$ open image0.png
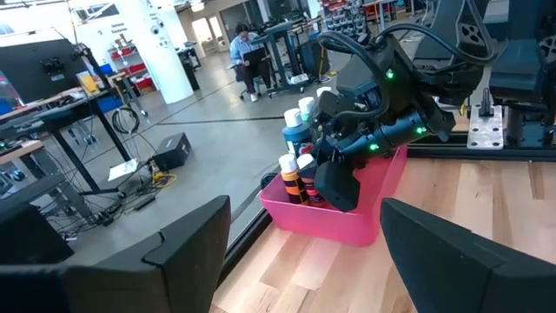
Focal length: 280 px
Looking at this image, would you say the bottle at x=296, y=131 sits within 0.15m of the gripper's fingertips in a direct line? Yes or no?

no

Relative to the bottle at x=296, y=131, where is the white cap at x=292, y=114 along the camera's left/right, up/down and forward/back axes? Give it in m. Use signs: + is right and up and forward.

(-0.007, +0.029, -0.002)

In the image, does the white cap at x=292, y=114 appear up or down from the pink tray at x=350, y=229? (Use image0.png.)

up

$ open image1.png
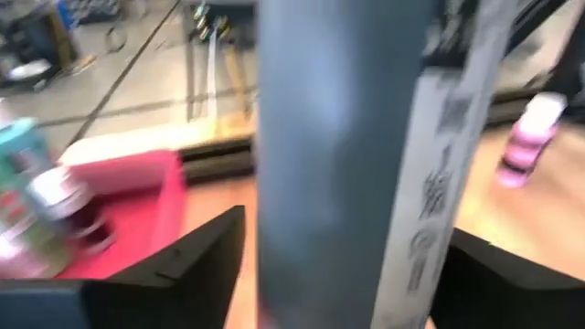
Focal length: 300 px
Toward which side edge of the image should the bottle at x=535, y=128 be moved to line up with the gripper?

left

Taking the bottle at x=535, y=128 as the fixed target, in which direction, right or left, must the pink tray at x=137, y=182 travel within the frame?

right

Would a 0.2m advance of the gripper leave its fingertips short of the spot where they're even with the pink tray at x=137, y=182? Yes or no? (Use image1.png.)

yes

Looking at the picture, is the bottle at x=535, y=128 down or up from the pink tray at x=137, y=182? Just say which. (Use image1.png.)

up

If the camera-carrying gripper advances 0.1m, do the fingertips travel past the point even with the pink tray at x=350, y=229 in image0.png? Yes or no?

no

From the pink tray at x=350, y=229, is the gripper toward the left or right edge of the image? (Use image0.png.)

left

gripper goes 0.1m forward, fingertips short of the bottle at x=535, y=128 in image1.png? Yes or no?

yes

